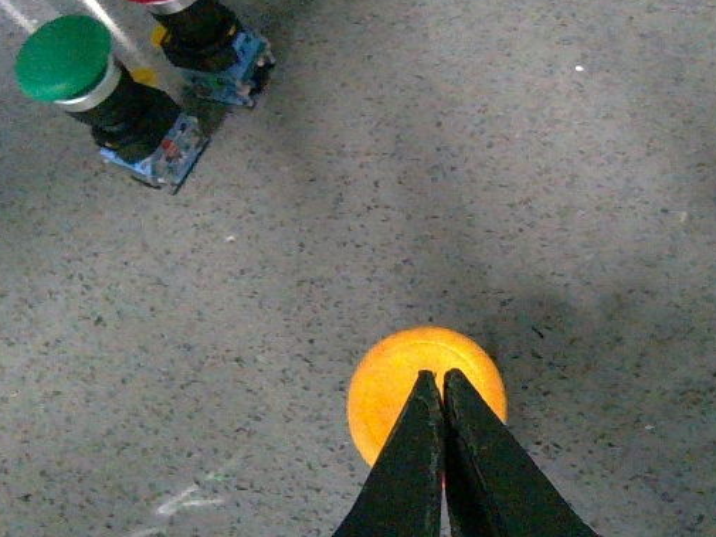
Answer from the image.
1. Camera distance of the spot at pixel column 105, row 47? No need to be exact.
I'd estimate 21 cm.
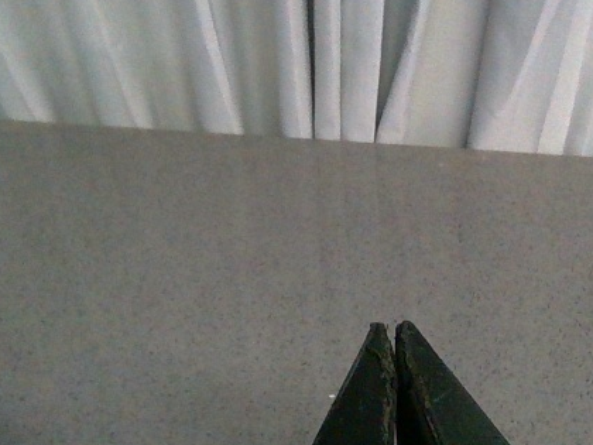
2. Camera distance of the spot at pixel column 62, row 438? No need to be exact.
I'd estimate 36 cm.
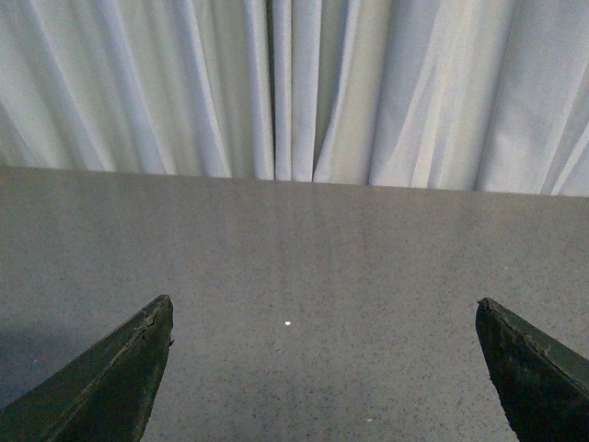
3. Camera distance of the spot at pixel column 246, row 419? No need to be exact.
I'd estimate 31 cm.
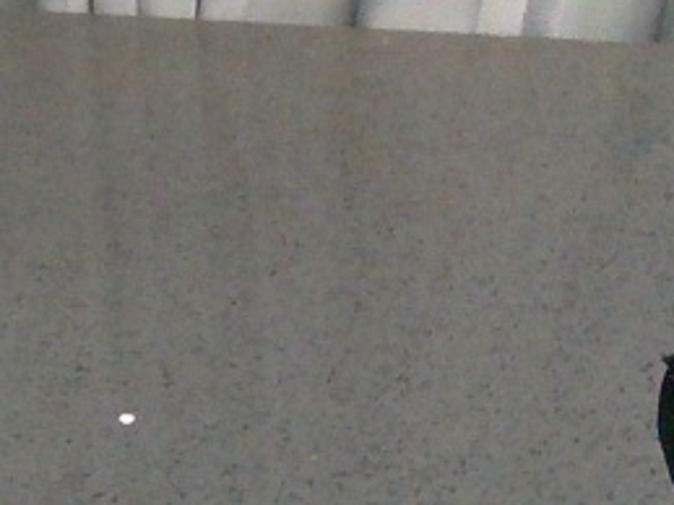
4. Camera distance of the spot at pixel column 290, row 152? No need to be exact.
I'd estimate 57 cm.
